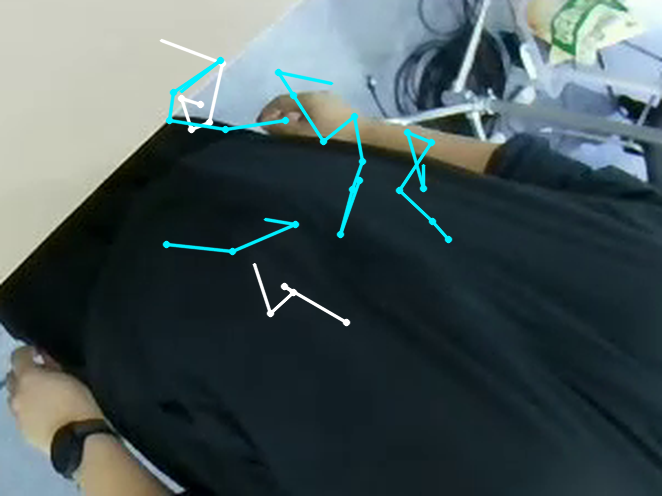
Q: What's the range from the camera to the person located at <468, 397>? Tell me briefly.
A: Roughly 451 millimeters.
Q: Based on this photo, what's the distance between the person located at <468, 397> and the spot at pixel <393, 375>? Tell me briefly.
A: About 49 millimeters apart.
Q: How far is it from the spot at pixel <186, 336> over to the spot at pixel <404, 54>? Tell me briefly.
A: About 1692 millimeters apart.
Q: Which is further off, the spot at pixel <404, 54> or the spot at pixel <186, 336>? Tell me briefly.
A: Looks like the spot at pixel <404, 54>.
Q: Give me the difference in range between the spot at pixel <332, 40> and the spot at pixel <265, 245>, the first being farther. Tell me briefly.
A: Around 1362 millimeters deeper.
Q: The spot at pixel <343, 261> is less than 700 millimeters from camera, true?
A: yep
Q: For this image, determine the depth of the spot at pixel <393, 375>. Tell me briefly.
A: About 474 millimeters.
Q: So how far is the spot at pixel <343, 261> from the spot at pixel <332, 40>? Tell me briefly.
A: Around 1480 millimeters, point to point.
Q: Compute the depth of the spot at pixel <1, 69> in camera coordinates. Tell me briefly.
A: Looks like 506 millimeters.
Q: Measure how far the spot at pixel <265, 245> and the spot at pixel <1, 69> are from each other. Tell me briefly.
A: ~219 millimeters
